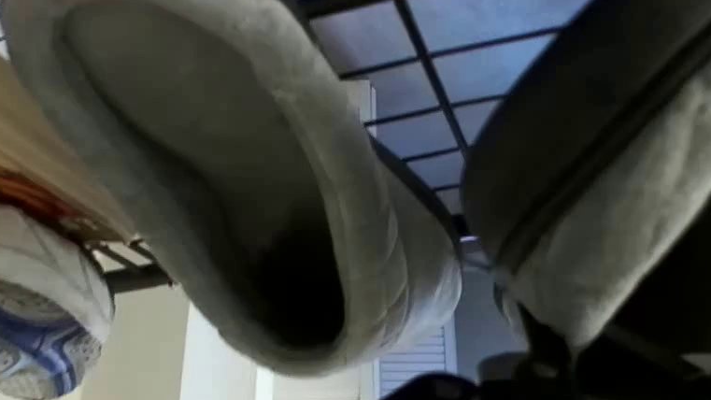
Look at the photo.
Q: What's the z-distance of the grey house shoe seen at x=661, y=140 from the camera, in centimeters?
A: around 11.6 cm
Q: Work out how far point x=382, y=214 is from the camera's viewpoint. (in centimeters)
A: around 23.5 cm
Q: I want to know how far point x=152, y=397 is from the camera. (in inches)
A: around 50.8 in
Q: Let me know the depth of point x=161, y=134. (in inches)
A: around 9.2 in
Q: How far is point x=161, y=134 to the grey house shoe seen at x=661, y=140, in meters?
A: around 0.166 m
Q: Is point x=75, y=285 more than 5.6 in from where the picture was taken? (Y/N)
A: Y
